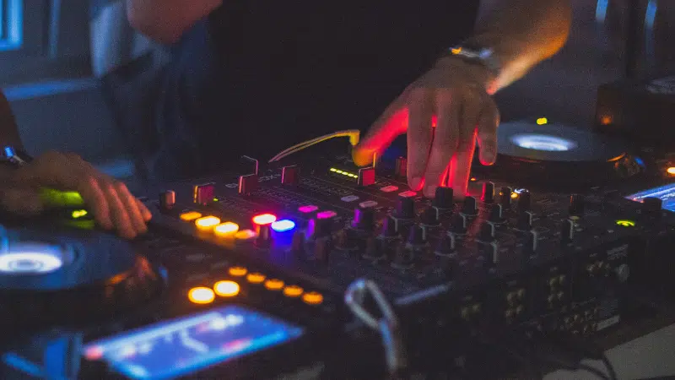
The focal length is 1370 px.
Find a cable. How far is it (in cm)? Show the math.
Position in the image: (317, 140)
Edges: (268, 161), (360, 132)
Size in the image = √((360 - 268)² + (161 - 132)²) = 96 px
True size ≈ 10.6 cm
Distance = focal length × true size / size in the image = 1370 × 10.6 / 96 = 151.3 cm
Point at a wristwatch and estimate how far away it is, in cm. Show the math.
Position in the image: (476, 56)
Edges: (448, 49), (500, 64)
Size in the image = √((500 - 448)² + (64 - 49)²) = 54 px
True size ≈ 6.3 cm
Distance = focal length × true size / size in the image = 1370 × 6.3 / 54 = 159.8 cm
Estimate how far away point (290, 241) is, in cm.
120.5
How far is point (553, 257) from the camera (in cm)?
120.3
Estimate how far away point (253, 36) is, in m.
1.682
